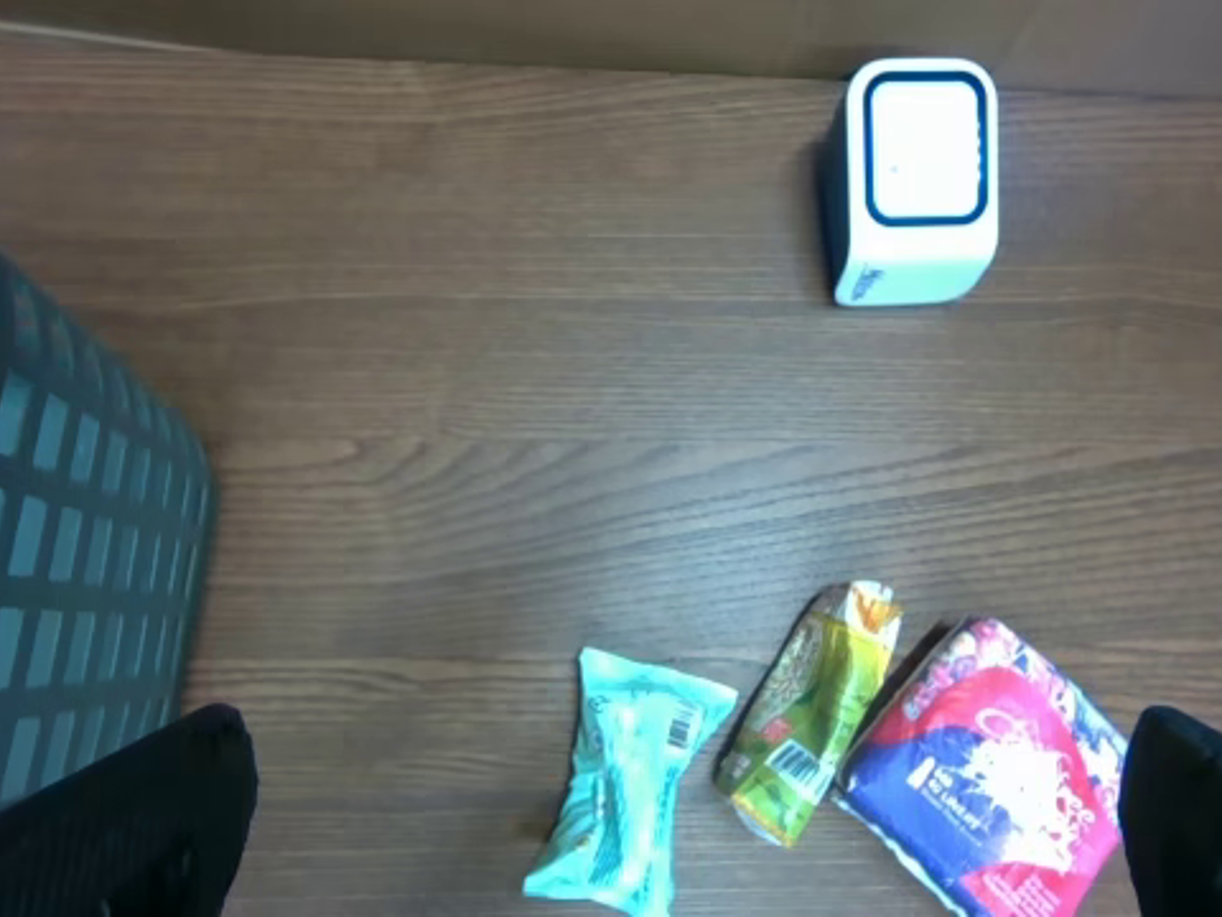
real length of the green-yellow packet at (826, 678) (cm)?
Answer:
Roughly 13.6 centimetres
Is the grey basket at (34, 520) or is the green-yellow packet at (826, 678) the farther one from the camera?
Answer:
The green-yellow packet
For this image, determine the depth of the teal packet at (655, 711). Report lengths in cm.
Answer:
Roughly 43.1 centimetres
